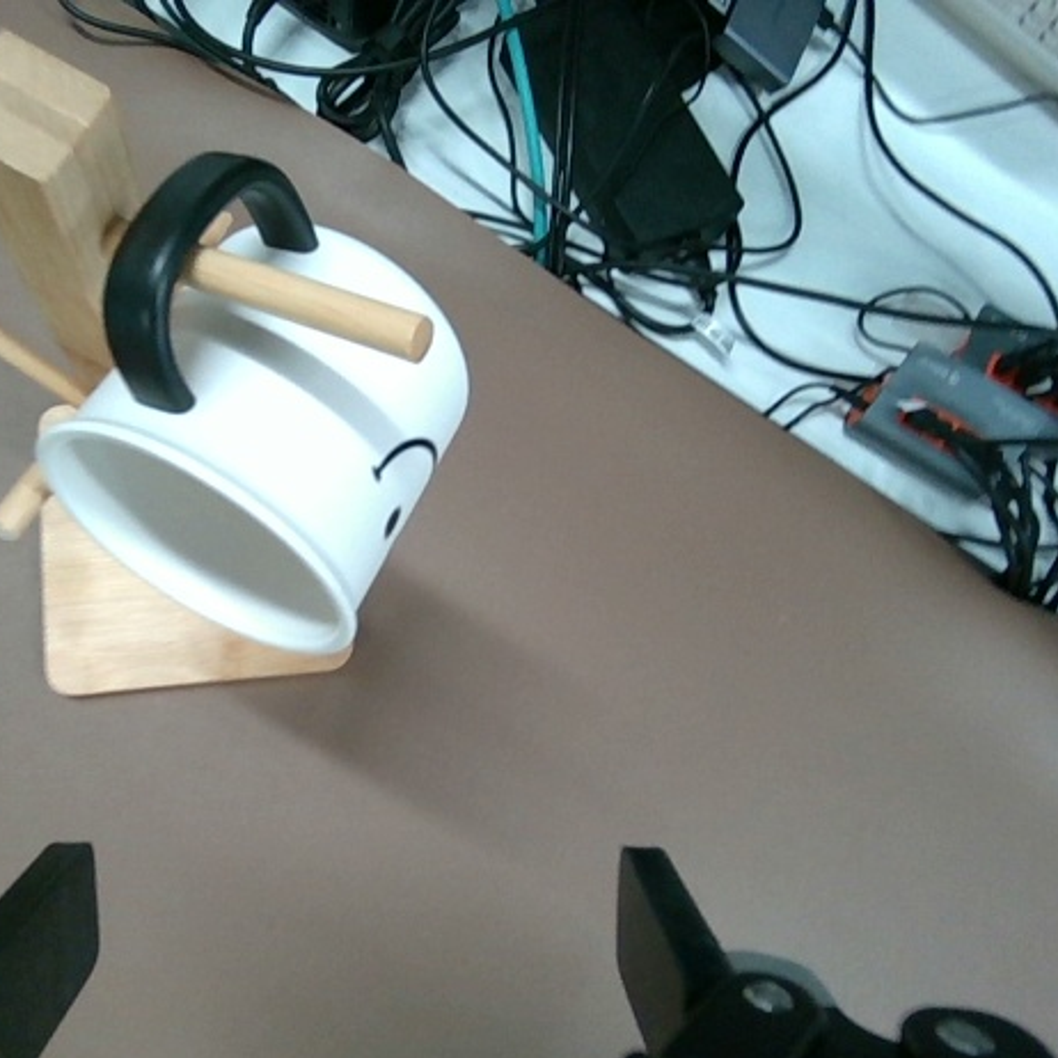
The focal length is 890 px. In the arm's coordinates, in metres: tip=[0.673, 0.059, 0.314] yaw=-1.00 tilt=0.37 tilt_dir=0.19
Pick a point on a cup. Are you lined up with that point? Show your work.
Cup: at (250, 459)
Spot straight below the gripper: (310, 829)
Error right in the image ≈ -0.023 m
Error up in the image ≈ 0.092 m
Image right, in the arm's axes = (cos(yaw), sin(yaw)) = (cos(-1.00), sin(-1.00)) = (0.540, -0.841)
Image up, in the arm's axes = (-sin(yaw), cos(yaw)) = (0.841, 0.540)
Move = error right × image right + error up × image up = -0.023 × (0.540, -0.841) + 0.092 × (0.841, 0.540) = (0.065, 0.069) m
New position = tip + move = (0.673, 0.059) + (0.065, 0.069) = (0.738, 0.128) m
Length of the move = √(0.065² + 0.069²) = 0.095 m
Lined up (within 0.02 m)? 0.095 ≥ 0.02, so no
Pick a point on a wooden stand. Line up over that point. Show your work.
Wooden stand: at (26, 127)
Spot straight below the gripper: (310, 829)
Error right in the image ≈ -0.065 m
Error up in the image ≈ 0.140 m
Image right, in the arm's axes = (cos(yaw), sin(yaw)) = (cos(-1.00), sin(-1.00)) = (0.540, -0.841)
Image up, in the arm's axes = (-sin(yaw), cos(yaw)) = (0.841, 0.540)
Move = error right × image right + error up × image up = -0.065 × (0.540, -0.841) + 0.140 × (0.841, 0.540) = (0.083, 0.130) m
New position = tip + move = (0.673, 0.059) + (0.083, 0.130) = (0.756, 0.189) m
Length of the move = √(0.083² + 0.130²) = 0.154 m
Lined up before the move (within 0.02 m)? 0.154 ≥ 0.02, so no
